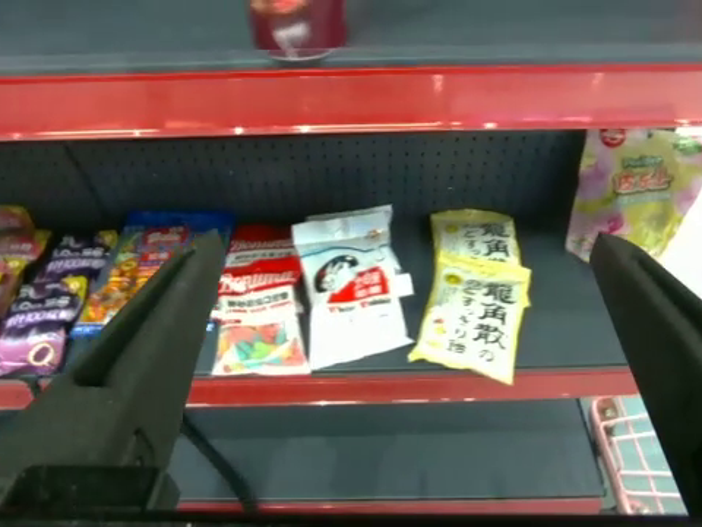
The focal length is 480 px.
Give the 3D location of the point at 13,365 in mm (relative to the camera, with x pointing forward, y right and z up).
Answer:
(647, -444, -134)

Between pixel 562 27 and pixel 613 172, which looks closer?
pixel 562 27

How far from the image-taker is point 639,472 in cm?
96.1

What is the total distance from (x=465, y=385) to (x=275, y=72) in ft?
1.51

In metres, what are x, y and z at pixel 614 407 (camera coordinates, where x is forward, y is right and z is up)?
(0.990, 0.557, -0.305)

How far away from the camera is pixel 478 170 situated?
29.18 inches

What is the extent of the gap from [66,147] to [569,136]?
744 millimetres

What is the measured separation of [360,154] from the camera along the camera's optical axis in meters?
0.73

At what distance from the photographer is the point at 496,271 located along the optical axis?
2.287 feet

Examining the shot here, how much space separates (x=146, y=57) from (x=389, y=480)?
831 millimetres

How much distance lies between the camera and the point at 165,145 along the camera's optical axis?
2.369 feet

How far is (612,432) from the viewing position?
96.8 cm

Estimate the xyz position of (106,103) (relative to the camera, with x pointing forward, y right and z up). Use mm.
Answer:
(323, -162, 106)

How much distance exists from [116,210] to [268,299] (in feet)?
1.11

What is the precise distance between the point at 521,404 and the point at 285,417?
0.49 metres

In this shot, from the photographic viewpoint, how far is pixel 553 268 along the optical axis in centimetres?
72.2

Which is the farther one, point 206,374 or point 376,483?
point 376,483

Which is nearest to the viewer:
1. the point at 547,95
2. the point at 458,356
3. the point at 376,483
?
the point at 547,95

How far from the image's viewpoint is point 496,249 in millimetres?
724

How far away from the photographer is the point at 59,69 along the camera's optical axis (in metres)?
0.32

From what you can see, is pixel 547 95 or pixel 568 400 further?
pixel 568 400

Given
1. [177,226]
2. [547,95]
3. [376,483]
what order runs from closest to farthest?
[547,95] → [177,226] → [376,483]

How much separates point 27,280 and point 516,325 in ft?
2.41
